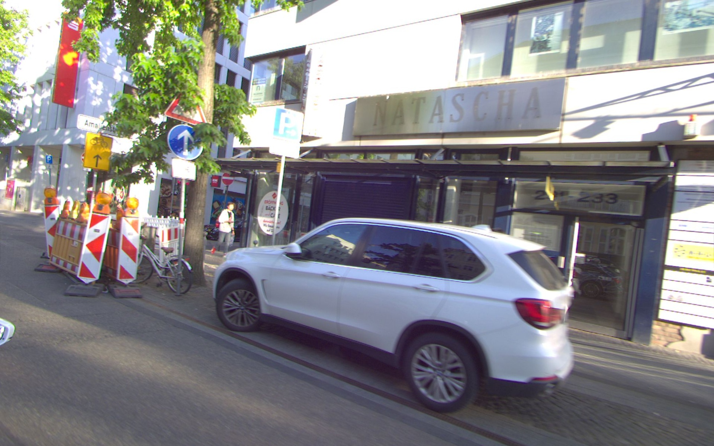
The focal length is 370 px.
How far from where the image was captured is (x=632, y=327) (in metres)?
6.98

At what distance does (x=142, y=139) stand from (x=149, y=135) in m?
0.24

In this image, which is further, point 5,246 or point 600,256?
point 600,256

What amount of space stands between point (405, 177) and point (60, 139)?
66.6ft

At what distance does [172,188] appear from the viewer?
20.8 metres

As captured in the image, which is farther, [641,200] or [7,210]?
[7,210]

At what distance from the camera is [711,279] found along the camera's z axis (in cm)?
653

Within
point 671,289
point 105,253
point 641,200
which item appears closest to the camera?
point 105,253

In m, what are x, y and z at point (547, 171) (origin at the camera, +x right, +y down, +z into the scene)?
(3.42, -1.06, 6.63)

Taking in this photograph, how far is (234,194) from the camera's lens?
1071 inches

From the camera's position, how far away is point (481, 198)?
1185 centimetres

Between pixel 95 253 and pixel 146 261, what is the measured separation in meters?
1.10

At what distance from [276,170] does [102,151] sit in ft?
15.5

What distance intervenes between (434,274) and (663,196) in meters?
5.87

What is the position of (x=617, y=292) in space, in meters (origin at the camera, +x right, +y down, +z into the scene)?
(7.10, 1.56, 10.06)

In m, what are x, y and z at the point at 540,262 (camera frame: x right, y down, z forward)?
(1.72, 0.27, 3.47)

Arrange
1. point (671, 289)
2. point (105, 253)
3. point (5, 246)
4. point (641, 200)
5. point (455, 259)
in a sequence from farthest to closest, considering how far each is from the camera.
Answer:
point (5, 246) > point (641, 200) > point (671, 289) > point (105, 253) > point (455, 259)

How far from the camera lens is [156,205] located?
22.0 m

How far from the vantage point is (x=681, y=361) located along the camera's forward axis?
6014mm

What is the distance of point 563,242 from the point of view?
7.67 m

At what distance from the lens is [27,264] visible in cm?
776

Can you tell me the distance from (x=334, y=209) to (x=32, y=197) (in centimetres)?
2104

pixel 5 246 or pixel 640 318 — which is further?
pixel 5 246
